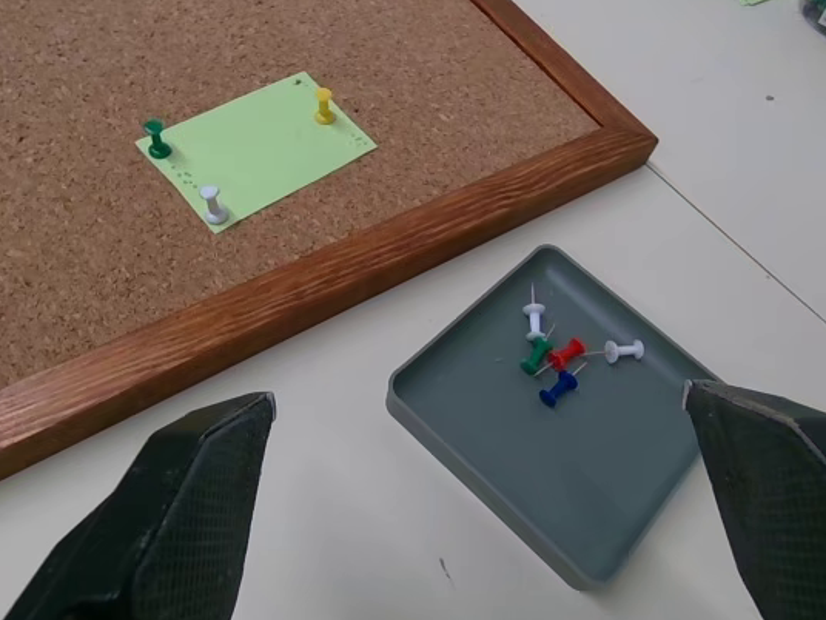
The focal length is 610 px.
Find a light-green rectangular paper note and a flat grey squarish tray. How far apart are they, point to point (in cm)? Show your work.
Light-green rectangular paper note: pixel (255, 147), depth ≈ 22.8 cm
Flat grey squarish tray: pixel (617, 491), depth ≈ 19.6 cm
Offset across the image ≈ 17.6 cm
Depth offset = 22.8 − 19.6 = 3.2 cm
Straight-line distance = √(offset across the image² + depth offset²) = √(17.6² + 3.2²) = 17.9 cm
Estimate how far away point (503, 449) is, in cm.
19.6
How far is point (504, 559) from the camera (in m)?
0.18
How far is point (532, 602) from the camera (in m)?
0.18
